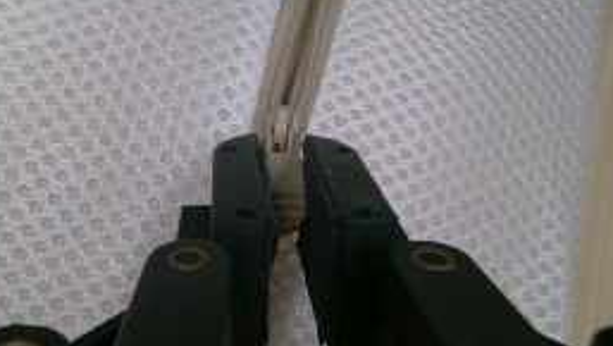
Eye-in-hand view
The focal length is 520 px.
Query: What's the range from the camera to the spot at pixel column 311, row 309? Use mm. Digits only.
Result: 109
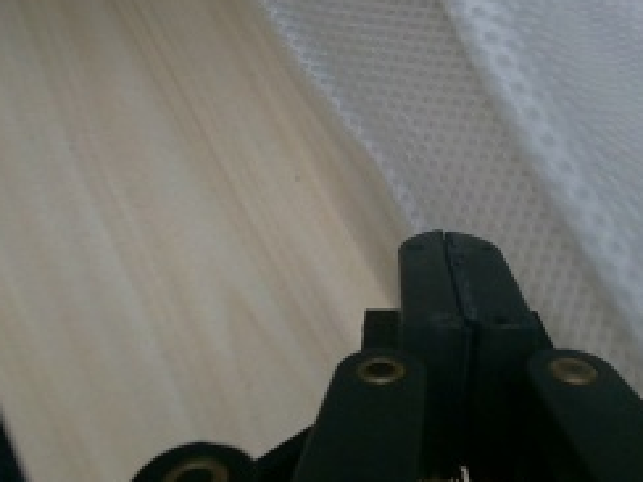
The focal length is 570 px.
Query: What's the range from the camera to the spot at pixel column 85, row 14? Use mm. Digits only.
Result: 188
